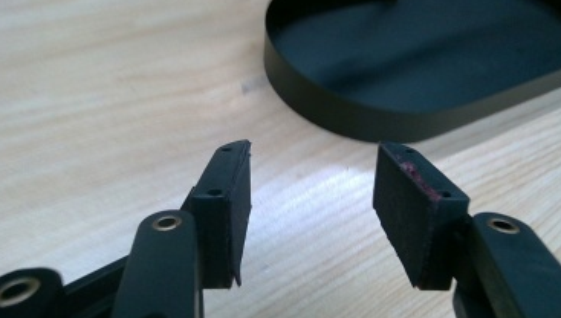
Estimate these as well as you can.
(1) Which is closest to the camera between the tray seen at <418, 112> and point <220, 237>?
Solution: Looks like point <220, 237>.
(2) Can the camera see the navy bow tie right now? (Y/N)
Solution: N
